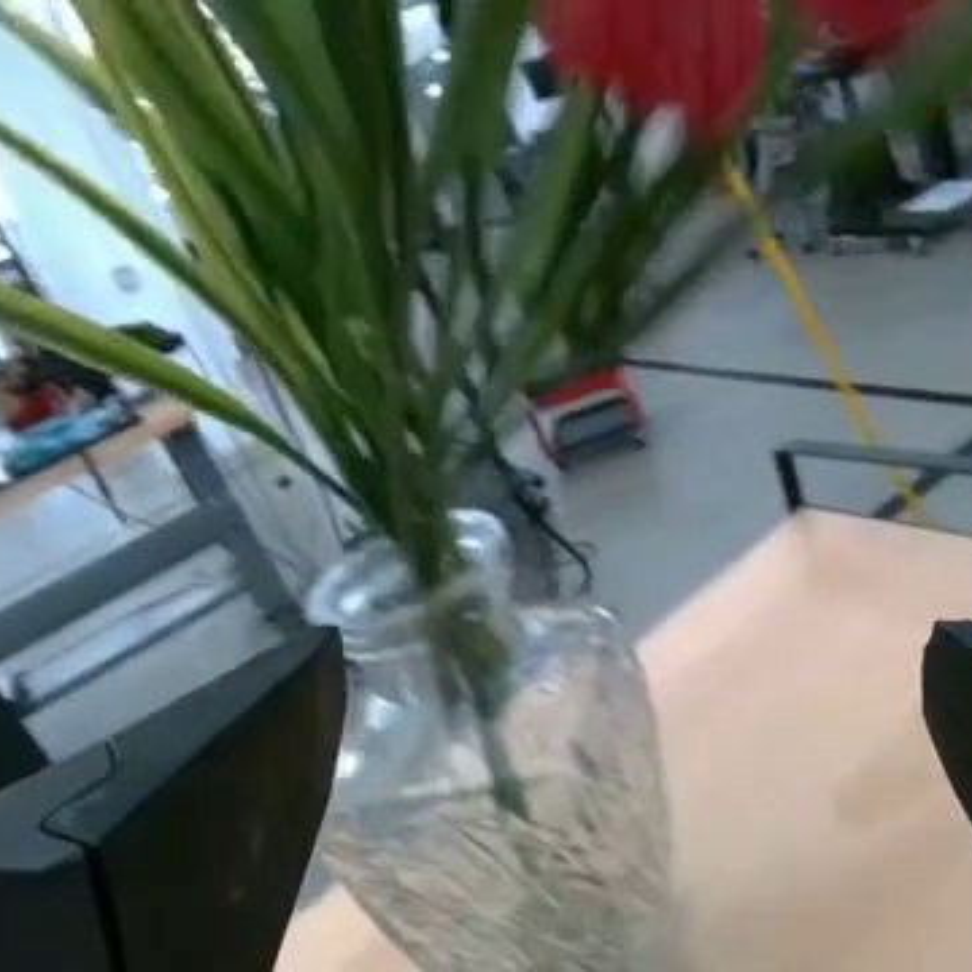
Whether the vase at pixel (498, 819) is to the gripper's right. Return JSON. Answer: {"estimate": false}
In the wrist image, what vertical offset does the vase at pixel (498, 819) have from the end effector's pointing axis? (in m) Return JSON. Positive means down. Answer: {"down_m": 0.069}
